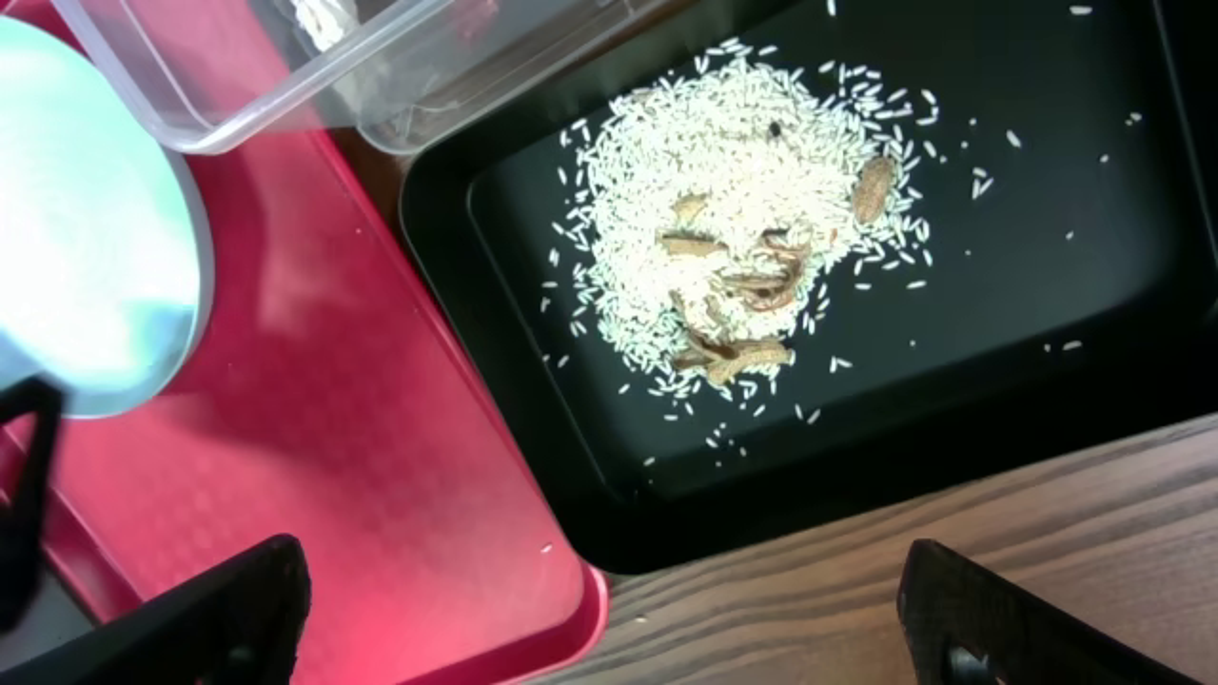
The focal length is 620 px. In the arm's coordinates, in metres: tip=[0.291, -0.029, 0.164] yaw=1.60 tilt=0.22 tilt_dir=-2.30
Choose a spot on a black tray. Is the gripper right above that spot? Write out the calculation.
Black tray: pixel (965, 406)
Where the gripper would land: (670, 315)
Gap right in the picture ≈ 0.119 m
Gap up in the picture ≈ -0.032 m
Picture right, in the arm's axes = (cos(yaw), sin(yaw)) = (cos(1.60), sin(1.60)) = (-0.029, 1.000)
Picture up, in the arm's axes = (-sin(yaw), cos(yaw)) = (-1.000, -0.029)
Move = gap right × picture right + gap up × picture up = 0.119 × (-0.029, 1.000) + (-0.032) × (-1.000, -0.029) = (0.029, 0.120) m
Target = tip + move = (0.291, -0.029) + (0.029, 0.120) = (0.320, 0.091) m
Length of the move = √(0.029² + 0.120²) = 0.123 m
Lined up (within 0.02 m)? 0.123 ≥ 0.02, so no
